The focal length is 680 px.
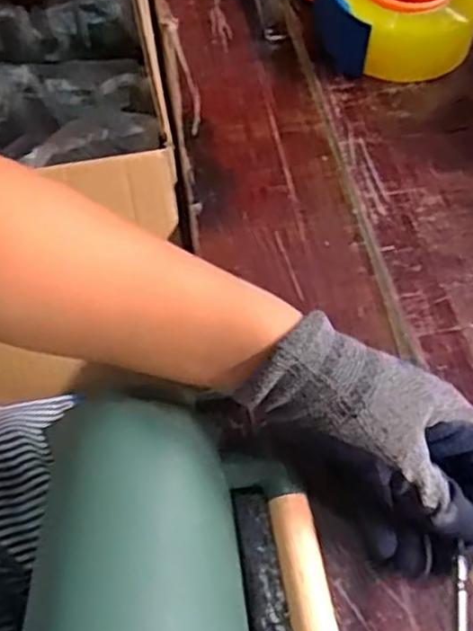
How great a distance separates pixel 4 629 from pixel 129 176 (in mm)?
312

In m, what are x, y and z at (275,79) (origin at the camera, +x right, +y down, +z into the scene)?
(0.035, -0.208, 0.584)

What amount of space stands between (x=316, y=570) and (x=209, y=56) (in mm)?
445

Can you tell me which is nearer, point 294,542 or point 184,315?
point 184,315

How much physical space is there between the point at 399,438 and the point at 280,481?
0.08 metres

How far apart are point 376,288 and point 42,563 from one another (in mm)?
274

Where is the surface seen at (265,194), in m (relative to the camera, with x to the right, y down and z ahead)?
(0.023, -0.094, 0.520)

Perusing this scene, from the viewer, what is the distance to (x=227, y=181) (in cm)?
52.6

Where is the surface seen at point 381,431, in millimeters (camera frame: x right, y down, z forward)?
(69, 55, 323)

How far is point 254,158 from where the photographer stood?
538 millimetres

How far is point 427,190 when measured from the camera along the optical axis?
1.704 ft

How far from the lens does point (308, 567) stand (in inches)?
14.29

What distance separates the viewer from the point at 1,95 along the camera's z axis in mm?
647

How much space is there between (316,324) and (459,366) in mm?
159

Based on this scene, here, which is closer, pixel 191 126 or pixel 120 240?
pixel 120 240

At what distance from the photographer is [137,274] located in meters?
0.32

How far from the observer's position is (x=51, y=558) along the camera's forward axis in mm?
355

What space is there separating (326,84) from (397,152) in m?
0.10

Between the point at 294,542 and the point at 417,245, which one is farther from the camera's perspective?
the point at 417,245

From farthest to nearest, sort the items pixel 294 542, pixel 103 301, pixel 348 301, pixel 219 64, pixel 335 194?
pixel 219 64 > pixel 335 194 > pixel 348 301 > pixel 294 542 > pixel 103 301

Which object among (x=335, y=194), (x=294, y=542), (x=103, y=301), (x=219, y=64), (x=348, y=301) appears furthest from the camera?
(x=219, y=64)

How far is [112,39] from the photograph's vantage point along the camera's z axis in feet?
2.40

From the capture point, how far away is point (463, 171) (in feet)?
1.73
